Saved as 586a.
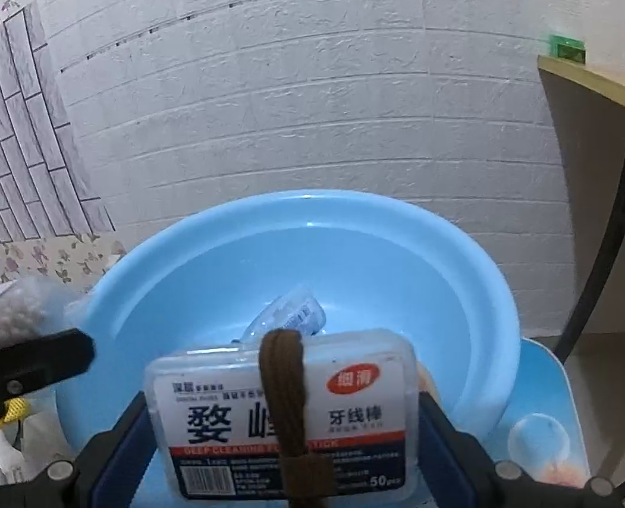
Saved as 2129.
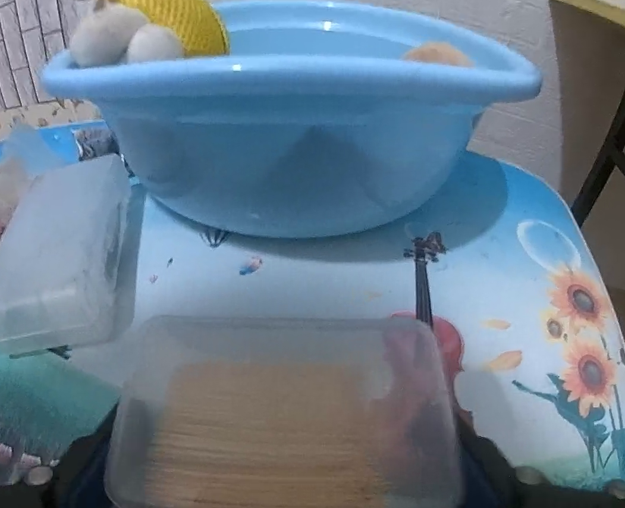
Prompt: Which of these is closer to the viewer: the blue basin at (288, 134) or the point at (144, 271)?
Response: The blue basin at (288, 134).

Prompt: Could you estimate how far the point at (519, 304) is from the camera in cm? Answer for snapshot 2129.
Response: It's about 15.4 cm away.

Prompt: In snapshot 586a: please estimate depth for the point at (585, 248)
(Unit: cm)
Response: Its depth is about 63.5 cm.

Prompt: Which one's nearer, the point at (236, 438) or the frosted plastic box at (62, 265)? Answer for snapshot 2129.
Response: The point at (236, 438) is closer.

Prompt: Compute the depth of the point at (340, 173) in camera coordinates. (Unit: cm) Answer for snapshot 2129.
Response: Maybe 12.8 cm.

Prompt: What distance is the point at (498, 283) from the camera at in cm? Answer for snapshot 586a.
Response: About 17.5 cm.

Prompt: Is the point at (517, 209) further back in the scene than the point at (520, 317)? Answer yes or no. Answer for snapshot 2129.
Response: yes

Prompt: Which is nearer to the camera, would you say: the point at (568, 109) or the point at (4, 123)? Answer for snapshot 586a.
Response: Pretty sure it's the point at (568, 109).

